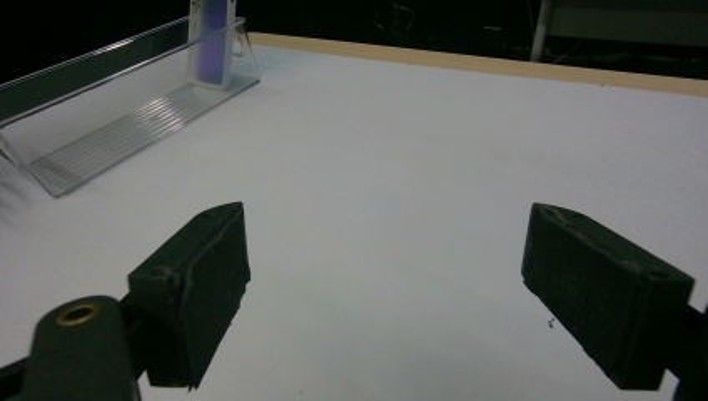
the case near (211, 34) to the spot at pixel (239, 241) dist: 40.1 centimeters
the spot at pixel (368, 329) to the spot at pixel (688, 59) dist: 210.7 centimeters
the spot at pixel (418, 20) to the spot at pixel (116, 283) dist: 197.7 centimeters
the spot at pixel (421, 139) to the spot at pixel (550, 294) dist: 23.9 centimeters
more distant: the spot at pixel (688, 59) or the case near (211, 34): the spot at pixel (688, 59)
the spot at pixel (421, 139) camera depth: 31.4 centimeters
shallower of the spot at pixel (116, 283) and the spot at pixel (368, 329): the spot at pixel (368, 329)
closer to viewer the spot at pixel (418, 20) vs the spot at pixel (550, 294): the spot at pixel (550, 294)
